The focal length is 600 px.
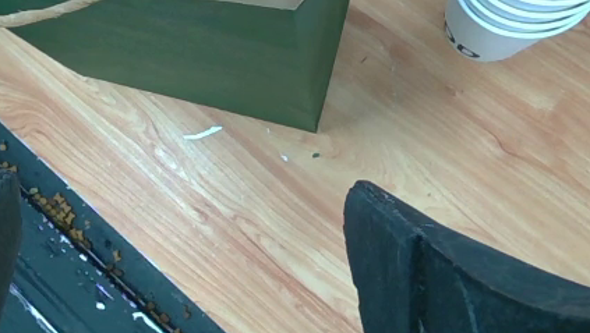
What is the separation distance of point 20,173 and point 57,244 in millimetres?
81

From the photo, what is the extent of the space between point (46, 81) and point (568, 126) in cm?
43.3

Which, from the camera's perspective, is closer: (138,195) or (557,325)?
(557,325)

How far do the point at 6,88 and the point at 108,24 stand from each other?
10.67 inches

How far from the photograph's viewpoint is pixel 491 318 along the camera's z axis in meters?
0.077

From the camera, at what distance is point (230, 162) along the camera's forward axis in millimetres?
498

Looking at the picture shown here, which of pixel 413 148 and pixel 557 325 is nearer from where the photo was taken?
pixel 557 325

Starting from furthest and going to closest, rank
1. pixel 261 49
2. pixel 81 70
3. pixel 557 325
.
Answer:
pixel 81 70, pixel 261 49, pixel 557 325

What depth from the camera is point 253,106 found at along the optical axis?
1.460 ft

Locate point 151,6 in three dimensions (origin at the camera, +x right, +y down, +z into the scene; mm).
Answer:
(-64, -71, 255)

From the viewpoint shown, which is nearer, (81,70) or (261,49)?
(261,49)

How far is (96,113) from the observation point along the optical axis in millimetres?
509

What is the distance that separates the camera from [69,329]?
1.617 feet

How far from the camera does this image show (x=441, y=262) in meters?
0.094

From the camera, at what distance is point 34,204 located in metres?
0.512

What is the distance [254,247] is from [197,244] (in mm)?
47

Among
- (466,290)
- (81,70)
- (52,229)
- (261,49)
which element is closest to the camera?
(466,290)

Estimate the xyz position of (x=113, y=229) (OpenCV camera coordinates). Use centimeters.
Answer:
(-15.9, 5.5, 51.2)

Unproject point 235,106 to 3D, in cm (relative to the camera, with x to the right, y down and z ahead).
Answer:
(-4.8, -4.7, 46.4)

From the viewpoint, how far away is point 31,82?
0.516m

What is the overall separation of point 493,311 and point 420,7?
45.5cm

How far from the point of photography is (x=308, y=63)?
0.307 m
